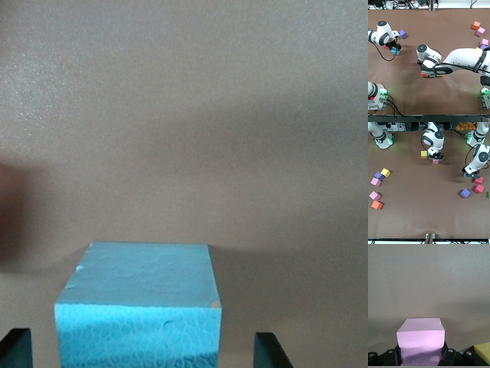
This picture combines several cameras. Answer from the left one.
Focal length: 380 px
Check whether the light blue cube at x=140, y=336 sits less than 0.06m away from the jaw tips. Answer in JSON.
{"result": true}
